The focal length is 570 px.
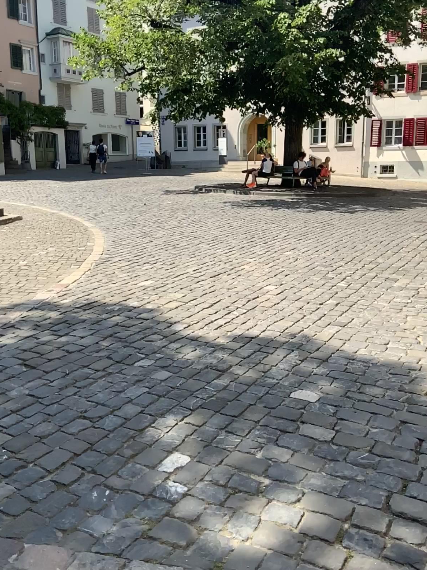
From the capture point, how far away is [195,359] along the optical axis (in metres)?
4.07

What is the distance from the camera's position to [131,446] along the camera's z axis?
9.71 ft

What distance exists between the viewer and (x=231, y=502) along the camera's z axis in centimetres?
247

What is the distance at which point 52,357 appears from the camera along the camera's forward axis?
417 centimetres

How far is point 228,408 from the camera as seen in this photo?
10.9ft

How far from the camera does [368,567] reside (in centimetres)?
210

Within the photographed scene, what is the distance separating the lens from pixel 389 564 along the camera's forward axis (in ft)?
6.93

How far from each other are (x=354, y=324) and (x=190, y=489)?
2569 millimetres

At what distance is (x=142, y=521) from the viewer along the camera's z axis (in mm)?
2375

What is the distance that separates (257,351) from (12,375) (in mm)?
1686

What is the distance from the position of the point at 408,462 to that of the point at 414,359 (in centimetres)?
137

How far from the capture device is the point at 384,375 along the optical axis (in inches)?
147

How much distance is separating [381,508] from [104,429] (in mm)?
1479

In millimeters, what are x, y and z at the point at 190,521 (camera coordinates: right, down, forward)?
(-92, 956, 2360)

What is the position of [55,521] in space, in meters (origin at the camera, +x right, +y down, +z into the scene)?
(-0.64, 0.96, 2.39)

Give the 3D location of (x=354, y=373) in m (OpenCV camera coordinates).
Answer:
(0.94, 0.59, 3.80)

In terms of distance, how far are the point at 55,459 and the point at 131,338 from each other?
1.75 m
